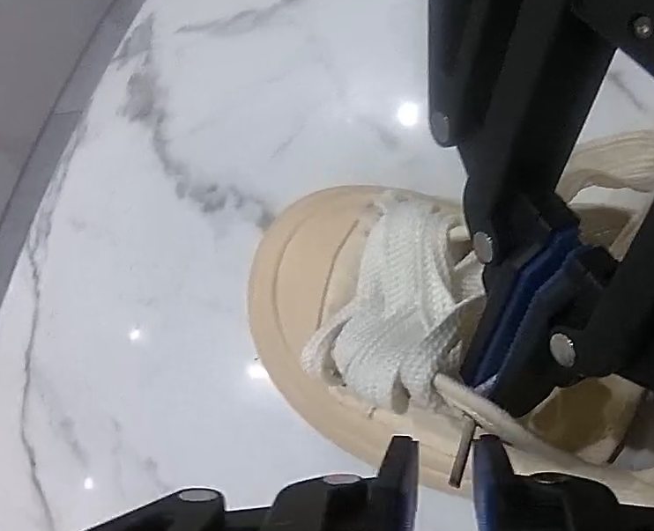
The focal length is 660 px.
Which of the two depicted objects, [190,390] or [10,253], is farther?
[10,253]

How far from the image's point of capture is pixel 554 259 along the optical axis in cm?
12.5

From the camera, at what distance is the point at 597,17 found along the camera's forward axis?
9.0 cm

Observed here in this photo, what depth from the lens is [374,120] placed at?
0.35 meters

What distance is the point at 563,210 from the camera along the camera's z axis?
12.5 centimetres

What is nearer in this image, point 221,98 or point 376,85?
point 376,85

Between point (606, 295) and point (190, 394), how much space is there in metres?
0.28

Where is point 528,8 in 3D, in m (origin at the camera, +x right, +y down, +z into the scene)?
(0.033, -0.044, 0.102)

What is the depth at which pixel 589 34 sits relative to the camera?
0.10 meters

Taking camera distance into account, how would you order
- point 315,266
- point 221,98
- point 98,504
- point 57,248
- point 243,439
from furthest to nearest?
point 57,248 > point 221,98 > point 98,504 > point 243,439 > point 315,266

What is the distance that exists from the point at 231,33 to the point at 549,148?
15.08 inches

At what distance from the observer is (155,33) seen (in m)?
0.52

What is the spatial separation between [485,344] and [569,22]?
77 mm

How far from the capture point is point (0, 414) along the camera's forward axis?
44.5 cm

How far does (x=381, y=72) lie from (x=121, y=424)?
0.25m

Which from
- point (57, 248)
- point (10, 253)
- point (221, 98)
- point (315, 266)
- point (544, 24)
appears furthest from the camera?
point (10, 253)

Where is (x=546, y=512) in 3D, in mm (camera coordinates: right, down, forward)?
(37, 44, 105)

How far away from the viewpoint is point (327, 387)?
0.23m

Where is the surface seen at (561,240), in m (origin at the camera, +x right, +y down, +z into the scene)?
(0.046, -0.005, 0.123)

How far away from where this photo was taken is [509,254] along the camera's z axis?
133 millimetres

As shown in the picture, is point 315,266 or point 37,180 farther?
point 37,180

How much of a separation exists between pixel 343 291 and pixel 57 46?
153.3 centimetres

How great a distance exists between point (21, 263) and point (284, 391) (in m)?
0.34
